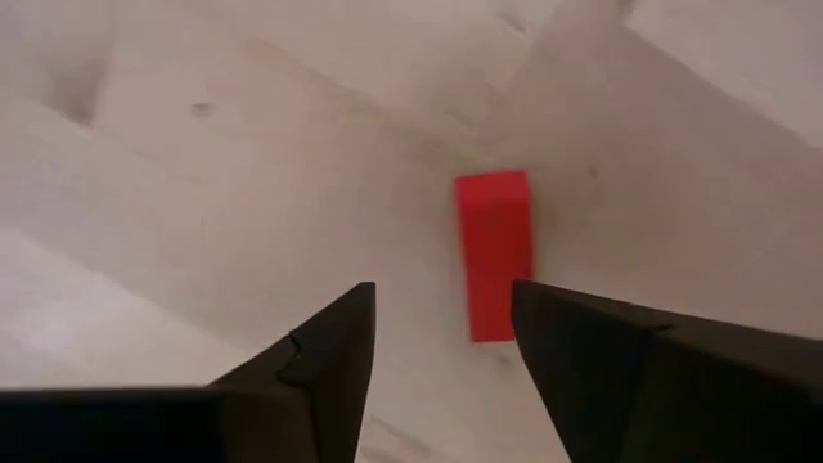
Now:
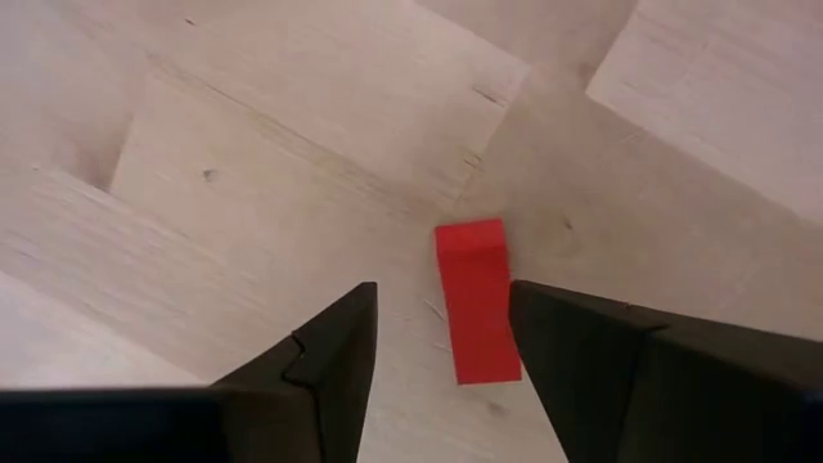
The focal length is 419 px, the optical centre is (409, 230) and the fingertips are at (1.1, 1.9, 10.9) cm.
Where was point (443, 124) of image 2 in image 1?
[462, 56]
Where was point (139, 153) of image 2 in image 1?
[125, 85]
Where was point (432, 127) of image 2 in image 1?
[451, 61]
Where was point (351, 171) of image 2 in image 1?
[360, 108]
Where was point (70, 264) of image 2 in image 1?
[52, 205]
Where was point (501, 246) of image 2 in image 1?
[524, 201]
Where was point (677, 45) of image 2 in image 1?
out of view
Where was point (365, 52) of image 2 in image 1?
out of view
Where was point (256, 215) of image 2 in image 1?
[254, 155]
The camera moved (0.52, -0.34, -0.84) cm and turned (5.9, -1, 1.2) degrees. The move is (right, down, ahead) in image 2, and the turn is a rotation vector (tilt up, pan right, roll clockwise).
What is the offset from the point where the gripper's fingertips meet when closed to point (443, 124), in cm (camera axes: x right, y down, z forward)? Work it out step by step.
Same point in image 1: (462, 56)
Lens distortion: small
Corrected for the turn = (462, 56) rotated by (-5.9, 1, -1.2) degrees = (464, 103)
Disparity in x = 464 - 443 = 21 px
Pixels from centre = 464 - 409 = 55 px
Depth = (focal length * move right - pixels from centre * move ahead) / disparity = (419 * 0.52 - 55 * (-0.84)) / 21 = (217.88 - (-46.2)) / 21 = 264.08 / 21 = 12.6 cm
Right of the camera = (x - centre x) * depth / focal length = (443 - 409) * 12.6 / 419 = 1.0 cm
Down from the camera = (y - centre y) * depth / focal length = (124 - 230) * 12.6 / 419 = -3.2 cm
From the fingertips = (right, down, depth) - fingertips = (1.0, -3.2, 12.6) - (1.1, 1.9, 10.9) = (-0.1, -5.1, 1.7) cm
Is that point where the fingertips would close? no
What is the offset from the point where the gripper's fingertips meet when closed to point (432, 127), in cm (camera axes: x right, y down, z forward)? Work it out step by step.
Same point in image 1: (451, 61)
Lens distortion: small
Corrected for the turn = (451, 61) rotated by (-5.9, 1, -1.2) degrees = (454, 108)
Disparity in x = 454 - 432 = 22 px
Pixels from centre = 454 - 409 = 45 px
Depth = (focal length * move right - pixels from centre * move ahead) / disparity = (419 * 0.52 - 45 * (-0.84)) / 22 = (217.88 - (-37.8)) / 22 = 255.68 / 22 = 11.6 cm
Right of the camera = (x - centre x) * depth / focal length = (432 - 409) * 11.6 / 419 = 0.6 cm
Down from the camera = (y - centre y) * depth / focal length = (127 - 230) * 11.6 / 419 = -2.9 cm
From the fingertips = (right, down, depth) - fingertips = (0.6, -2.9, 11.6) - (1.1, 1.9, 10.9) = (-0.5, -4.8, 0.7) cm
Is that point where the fingertips would close? no
